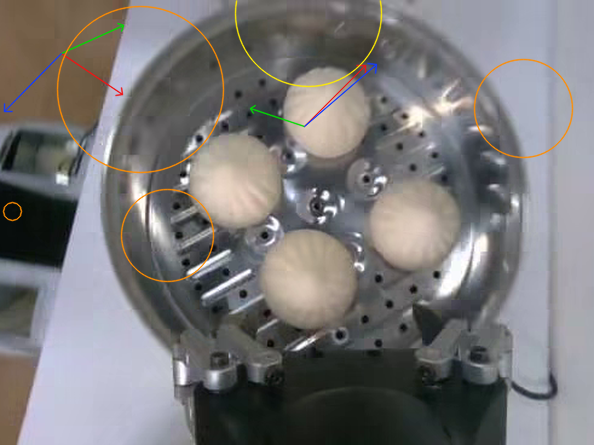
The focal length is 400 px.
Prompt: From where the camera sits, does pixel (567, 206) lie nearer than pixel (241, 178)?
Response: no

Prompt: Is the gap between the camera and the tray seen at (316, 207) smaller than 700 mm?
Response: yes

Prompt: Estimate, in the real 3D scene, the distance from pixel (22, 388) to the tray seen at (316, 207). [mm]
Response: 1198 mm

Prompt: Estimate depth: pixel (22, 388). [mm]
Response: 1136 mm

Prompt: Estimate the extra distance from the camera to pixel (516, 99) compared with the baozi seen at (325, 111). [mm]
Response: 220 mm

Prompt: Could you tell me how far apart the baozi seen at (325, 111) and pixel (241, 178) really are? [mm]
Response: 85 mm

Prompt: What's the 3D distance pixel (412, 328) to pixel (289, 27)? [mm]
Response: 270 mm

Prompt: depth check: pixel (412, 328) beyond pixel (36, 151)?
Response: no

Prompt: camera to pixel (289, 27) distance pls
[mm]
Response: 333 mm

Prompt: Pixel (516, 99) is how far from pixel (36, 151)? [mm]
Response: 1173 mm

